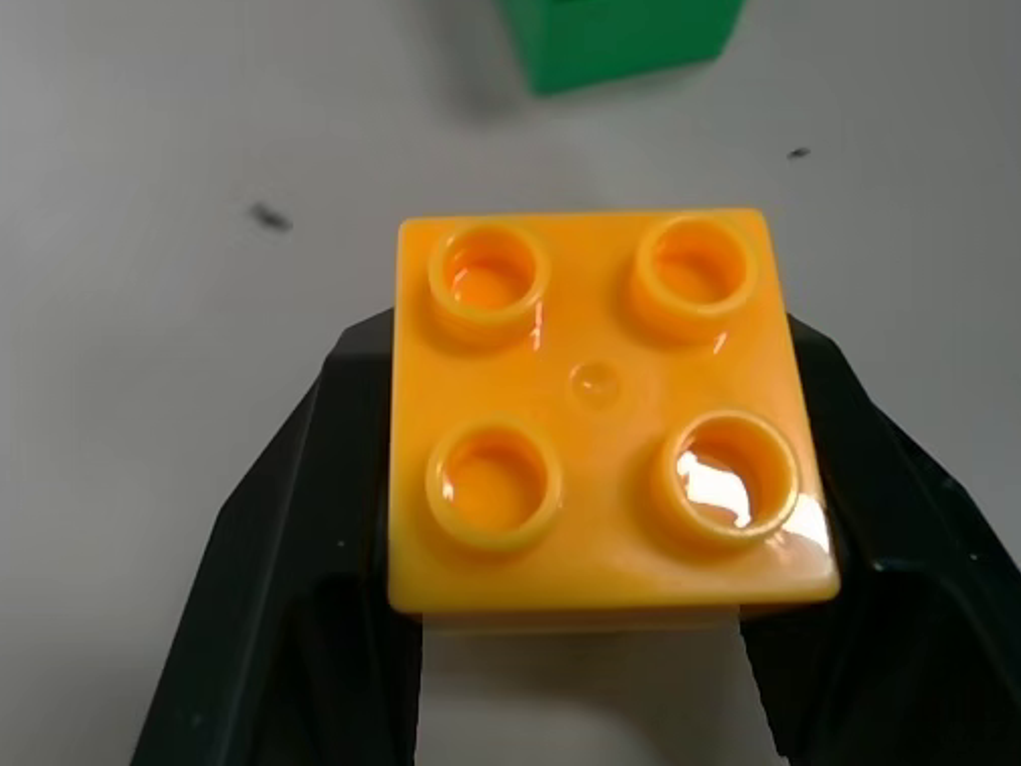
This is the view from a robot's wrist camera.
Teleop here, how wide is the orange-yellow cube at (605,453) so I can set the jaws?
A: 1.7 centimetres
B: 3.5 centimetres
B
